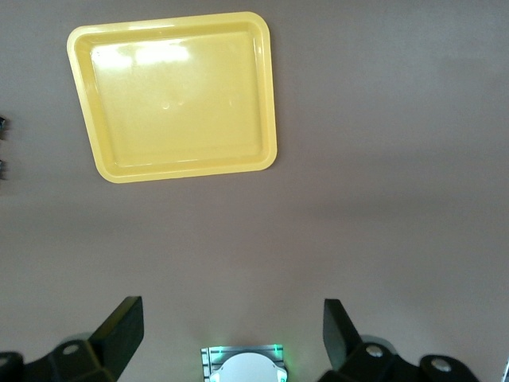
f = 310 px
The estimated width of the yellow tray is 33.5 centimeters.
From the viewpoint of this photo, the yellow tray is 55.7 centimeters away.
